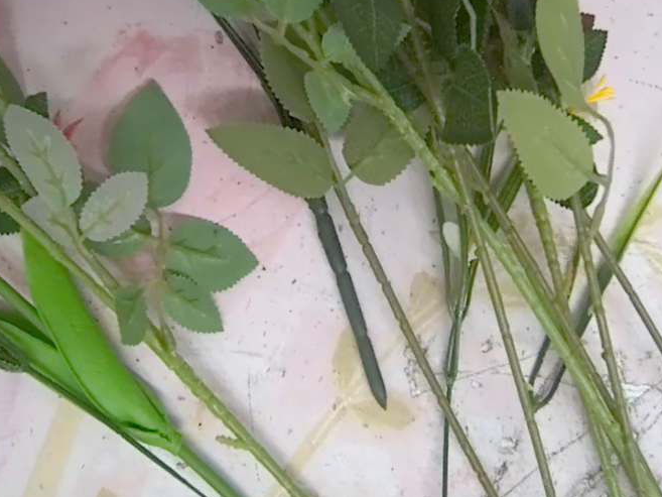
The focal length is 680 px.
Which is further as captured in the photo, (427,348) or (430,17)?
(427,348)

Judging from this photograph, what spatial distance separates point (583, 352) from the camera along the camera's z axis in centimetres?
31.7

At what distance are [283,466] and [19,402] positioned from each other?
0.364ft

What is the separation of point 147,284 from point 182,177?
51 millimetres

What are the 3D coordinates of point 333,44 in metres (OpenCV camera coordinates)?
(0.001, -0.068, 0.233)

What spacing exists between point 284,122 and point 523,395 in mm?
162

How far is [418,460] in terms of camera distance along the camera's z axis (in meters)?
0.31

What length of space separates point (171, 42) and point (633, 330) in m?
0.26

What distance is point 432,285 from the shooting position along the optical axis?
1.052ft

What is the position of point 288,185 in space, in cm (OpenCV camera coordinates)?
(-1.8, -2.7, 29.8)

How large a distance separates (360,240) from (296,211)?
1.30 inches

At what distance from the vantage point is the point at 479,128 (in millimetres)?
229

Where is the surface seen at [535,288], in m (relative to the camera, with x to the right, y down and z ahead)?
(0.097, 0.016, 0.320)

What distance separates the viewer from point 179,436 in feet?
0.95

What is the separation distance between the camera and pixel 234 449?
0.992ft

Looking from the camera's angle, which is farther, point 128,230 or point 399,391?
point 399,391

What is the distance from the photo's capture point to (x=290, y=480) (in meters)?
0.30

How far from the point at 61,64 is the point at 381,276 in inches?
6.57

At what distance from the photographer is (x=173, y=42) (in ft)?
1.01

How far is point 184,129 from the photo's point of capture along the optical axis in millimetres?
305
